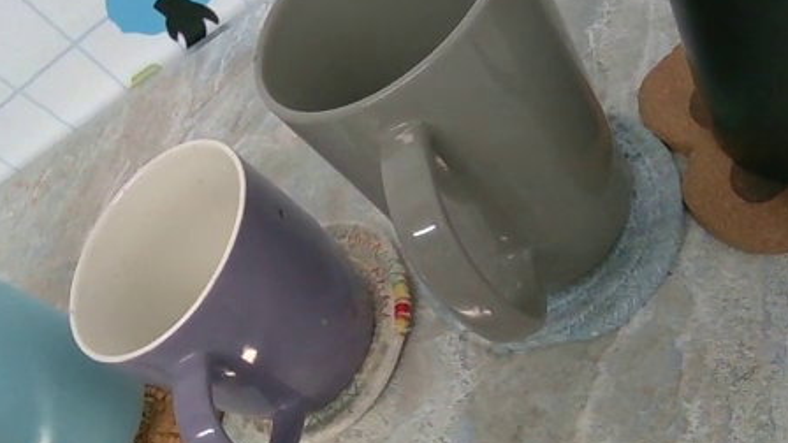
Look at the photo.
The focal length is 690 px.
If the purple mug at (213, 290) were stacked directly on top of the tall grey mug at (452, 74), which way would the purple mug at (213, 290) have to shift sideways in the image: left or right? right
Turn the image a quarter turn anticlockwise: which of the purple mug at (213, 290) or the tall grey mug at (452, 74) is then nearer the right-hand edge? the purple mug
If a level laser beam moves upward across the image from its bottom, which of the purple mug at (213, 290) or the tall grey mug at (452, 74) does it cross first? the purple mug
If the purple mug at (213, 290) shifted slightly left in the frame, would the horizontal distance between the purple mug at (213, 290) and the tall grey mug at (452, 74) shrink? no
